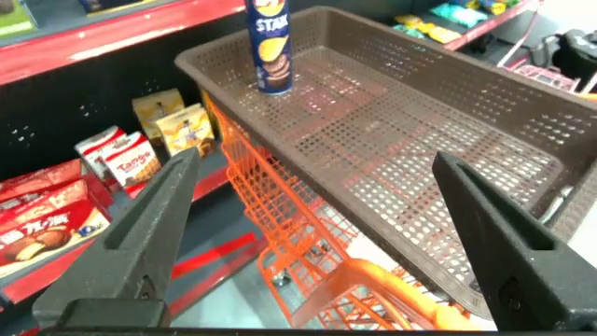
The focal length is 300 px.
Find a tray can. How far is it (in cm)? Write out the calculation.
Pixel: (270, 47)
Edge pixels: (251, 47), (290, 46)
Apparent size = √((290 − 251)² + (47 − 46)²) = 39 px
Actual size ≈ 6.3 cm
Depth = focal length × actual size / apparent size = 300 × 6.3 / 39 = 48.5 cm
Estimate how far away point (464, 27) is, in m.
1.398
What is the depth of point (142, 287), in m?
0.072
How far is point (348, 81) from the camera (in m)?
0.557
